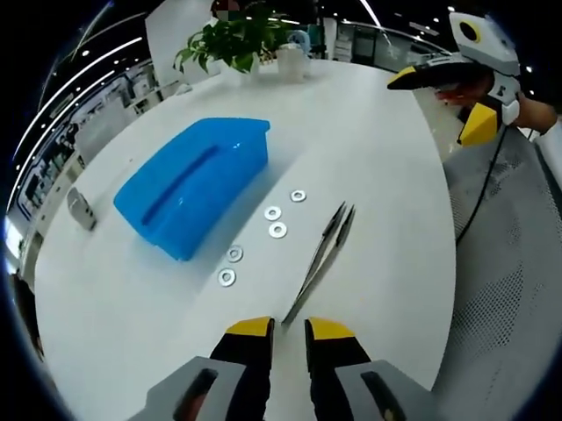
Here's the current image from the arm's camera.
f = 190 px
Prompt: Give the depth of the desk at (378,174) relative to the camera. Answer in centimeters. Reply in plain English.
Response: The desk at (378,174) sits 20.2 centimeters from the camera.

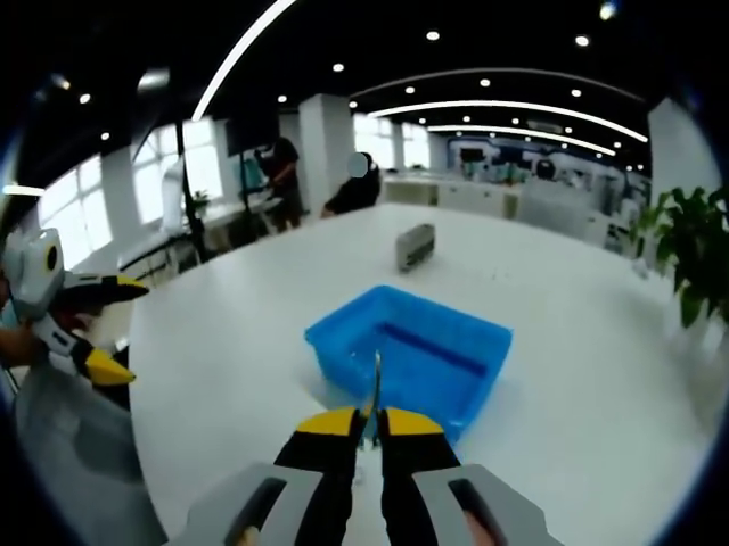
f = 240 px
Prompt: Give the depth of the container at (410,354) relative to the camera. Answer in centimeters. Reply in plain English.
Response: The container at (410,354) sits 26.2 centimeters from the camera.

